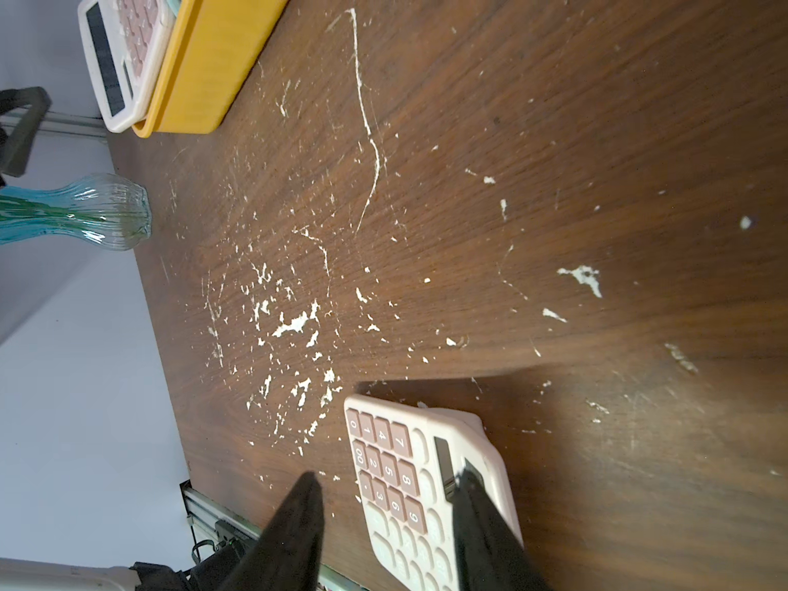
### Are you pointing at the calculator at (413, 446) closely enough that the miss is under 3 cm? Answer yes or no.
no

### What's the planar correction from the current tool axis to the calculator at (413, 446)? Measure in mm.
right: 17 mm and down: 65 mm

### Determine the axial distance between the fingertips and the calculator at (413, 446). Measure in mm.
76 mm

